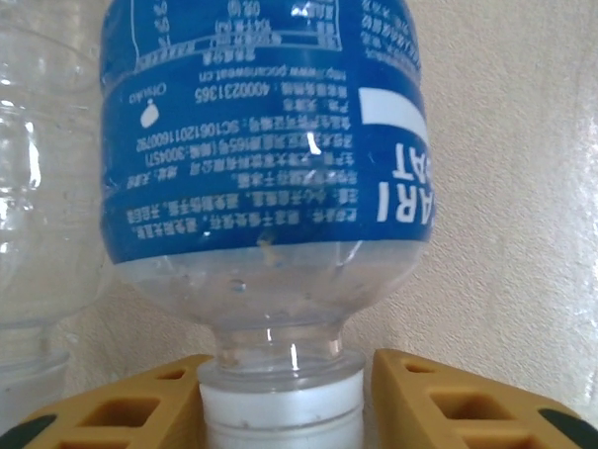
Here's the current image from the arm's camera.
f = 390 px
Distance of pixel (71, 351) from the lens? 116 millimetres.
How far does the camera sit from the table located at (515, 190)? 105 millimetres.
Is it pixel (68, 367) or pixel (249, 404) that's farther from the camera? Pixel (68, 367).
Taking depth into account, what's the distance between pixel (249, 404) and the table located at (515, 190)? 88 millimetres.
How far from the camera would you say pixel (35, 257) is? 123 millimetres.
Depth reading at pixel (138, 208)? 60 millimetres.
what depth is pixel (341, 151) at 58 millimetres.
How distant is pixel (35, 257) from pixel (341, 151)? 115 millimetres.
